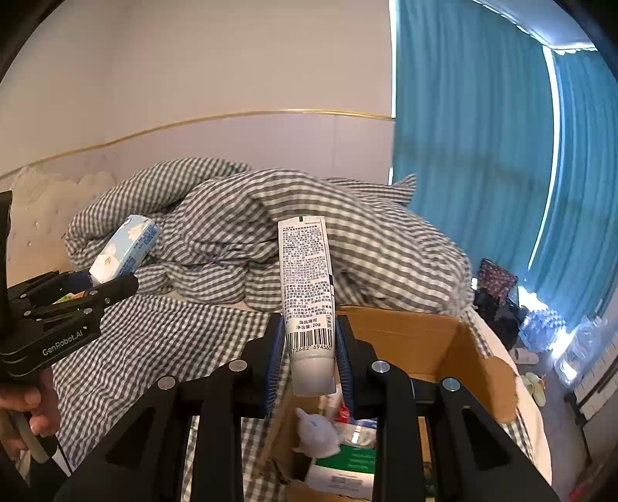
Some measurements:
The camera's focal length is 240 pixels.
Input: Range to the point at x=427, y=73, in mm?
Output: 980 mm
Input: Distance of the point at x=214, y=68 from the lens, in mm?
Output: 998 mm
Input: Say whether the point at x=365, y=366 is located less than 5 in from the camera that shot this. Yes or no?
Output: Yes
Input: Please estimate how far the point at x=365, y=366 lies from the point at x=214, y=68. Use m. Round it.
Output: 1.60 m
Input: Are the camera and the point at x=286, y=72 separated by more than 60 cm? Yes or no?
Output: Yes
